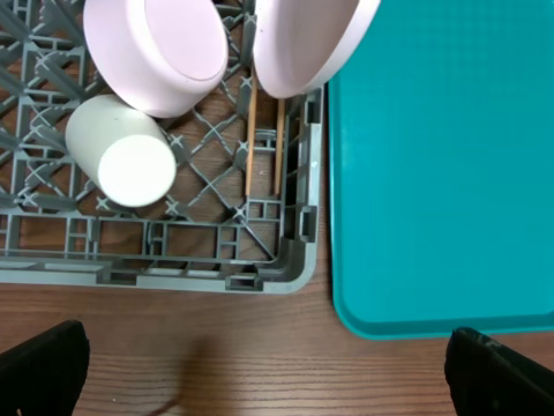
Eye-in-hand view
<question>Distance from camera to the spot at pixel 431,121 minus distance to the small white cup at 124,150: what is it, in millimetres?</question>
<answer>Approx. 168 millimetres</answer>
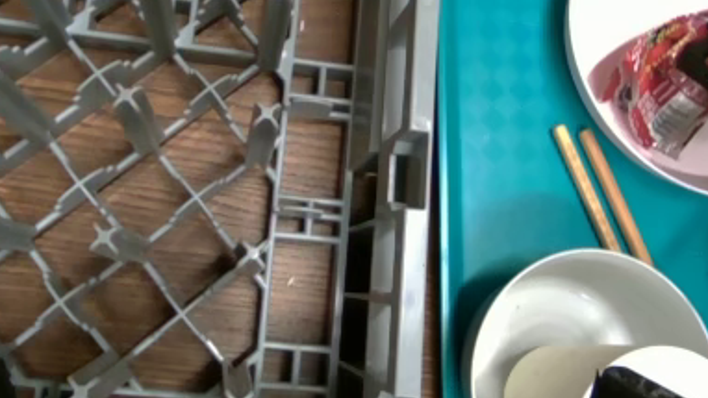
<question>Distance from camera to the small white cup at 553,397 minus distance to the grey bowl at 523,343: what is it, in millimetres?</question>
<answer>Approx. -60 millimetres</answer>
